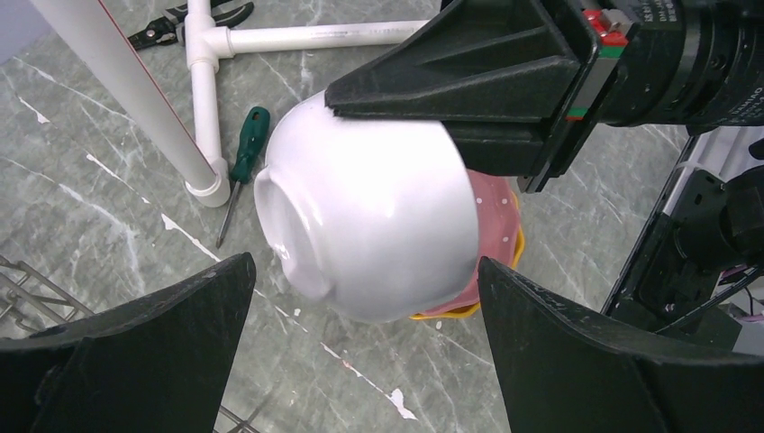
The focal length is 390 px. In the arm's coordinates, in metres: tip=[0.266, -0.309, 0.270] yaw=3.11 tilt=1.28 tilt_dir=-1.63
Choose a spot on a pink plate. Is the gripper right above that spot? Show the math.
Pink plate: at (495, 198)
Where the gripper would land: (365, 264)
Error right in the picture ≈ 0.147 m
Error up in the picture ≈ 0.140 m
Picture right, in the arm's axes = (cos(yaw), sin(yaw)) = (cos(3.11), sin(3.11)) = (-1.000, 0.032)
Picture up, in the arm's axes = (-sin(yaw), cos(yaw)) = (-0.032, -1.000)
Move = error right · picture right + error up · picture up = 0.147 · (-1.000, 0.032) + 0.140 · (-0.032, -1.000) = (-0.151, -0.135) m
Target = tip + move = (0.266, -0.309) + (-0.151, -0.135) = (0.115, -0.444) m
Length of the move = √((-0.151)² + (-0.135)²) = 0.203 m
Lined up (within 0.02 m)? 0.203 ≥ 0.02, so no
